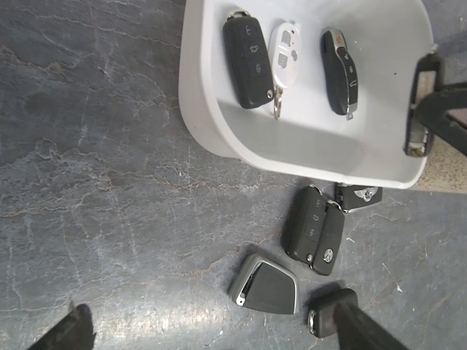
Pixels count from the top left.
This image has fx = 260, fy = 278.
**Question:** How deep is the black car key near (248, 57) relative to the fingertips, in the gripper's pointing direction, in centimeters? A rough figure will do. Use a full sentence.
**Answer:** The fingertips would draw even with the black car key near (248, 57) after a forward move of 15 cm.

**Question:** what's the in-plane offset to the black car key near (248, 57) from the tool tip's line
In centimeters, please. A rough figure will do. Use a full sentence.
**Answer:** The sideways and vertical offset from the gripper's axis to the black car key near (248, 57) is 3 cm right and 7 cm up.

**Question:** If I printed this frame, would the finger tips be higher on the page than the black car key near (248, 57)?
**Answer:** No.

